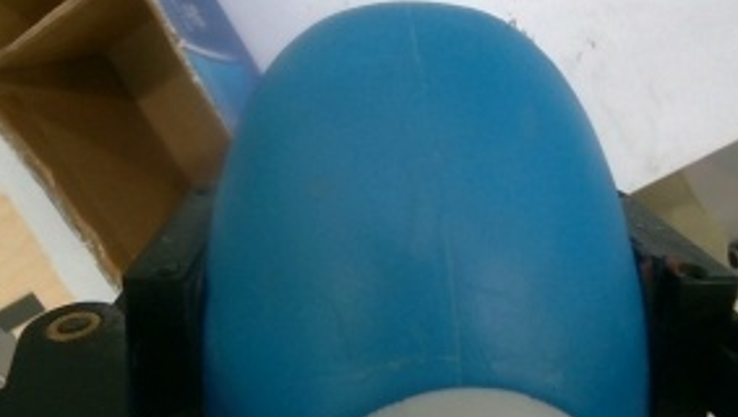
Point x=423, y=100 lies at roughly 7.8cm from the camera.
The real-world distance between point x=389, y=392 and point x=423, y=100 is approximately 3.8cm.
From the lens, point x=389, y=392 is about 6.3cm away.
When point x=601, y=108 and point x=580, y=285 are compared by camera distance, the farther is point x=601, y=108.
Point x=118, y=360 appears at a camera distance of 6.4cm.
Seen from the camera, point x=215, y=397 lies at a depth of 7.4cm.
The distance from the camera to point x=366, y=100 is 7.8cm.
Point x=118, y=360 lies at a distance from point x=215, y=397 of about 1.5cm.
